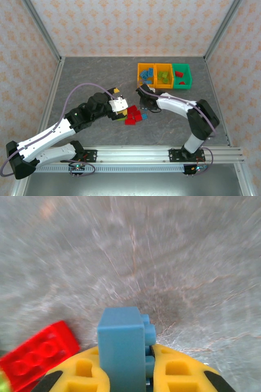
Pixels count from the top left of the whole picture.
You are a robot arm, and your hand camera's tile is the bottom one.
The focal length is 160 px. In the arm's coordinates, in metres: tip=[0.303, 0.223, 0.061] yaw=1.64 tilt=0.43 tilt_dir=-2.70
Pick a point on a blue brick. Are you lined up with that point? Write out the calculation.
Blue brick: pixel (122, 343)
Spot straight below the gripper: (132, 352)
Error right in the picture: about 0.000 m
Error up in the picture: about 0.017 m
Picture right, in the arm's axes = (cos(yaw), sin(yaw)) = (cos(1.64), sin(1.64)) = (-0.069, 0.998)
Picture up, in the arm's axes = (-sin(yaw), cos(yaw)) = (-0.998, -0.069)
Move = error right * picture right + error up * picture up = 0.000 * (-0.069, 0.998) + 0.017 * (-0.998, -0.069) = (-0.017, -0.001) m
Target = tip + move = (0.303, 0.223) + (-0.017, -0.001) = (0.286, 0.222) m
Distance to move = sqrt((-0.017)^2 + (-0.001)^2) = 0.017 m
Lined up (within 0.02 m)? 0.017 < 0.02, so yes
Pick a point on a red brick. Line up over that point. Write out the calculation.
Red brick: pixel (38, 357)
Spot straight below the gripper: (132, 352)
Error right in the picture: about -0.087 m
Error up in the picture: about -0.023 m
Picture right, in the arm's axes = (cos(yaw), sin(yaw)) = (cos(1.64), sin(1.64)) = (-0.069, 0.998)
Picture up, in the arm's axes = (-sin(yaw), cos(yaw)) = (-0.998, -0.069)
Move = error right * picture right + error up * picture up = -0.087 * (-0.069, 0.998) + (-0.023) * (-0.998, -0.069) = (0.029, -0.085) m
Target = tip + move = (0.303, 0.223) + (0.029, -0.085) = (0.332, 0.138) m
Distance to move = sqrt(0.029^2 + (-0.085)^2) = 0.090 m
Lined up to begin with (within 0.02 m)? 0.090 >= 0.02, so no
